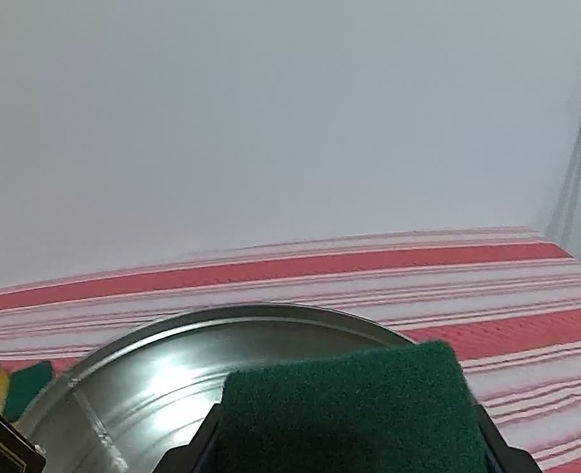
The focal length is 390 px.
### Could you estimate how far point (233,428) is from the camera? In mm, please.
around 93 millimeters

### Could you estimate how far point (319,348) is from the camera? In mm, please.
around 242 millimeters

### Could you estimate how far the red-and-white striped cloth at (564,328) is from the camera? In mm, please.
around 299 millimeters

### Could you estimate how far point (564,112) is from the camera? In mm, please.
around 454 millimeters

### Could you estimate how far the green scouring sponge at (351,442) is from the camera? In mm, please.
around 85 millimeters

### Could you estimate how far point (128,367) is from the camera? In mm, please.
around 244 millimeters

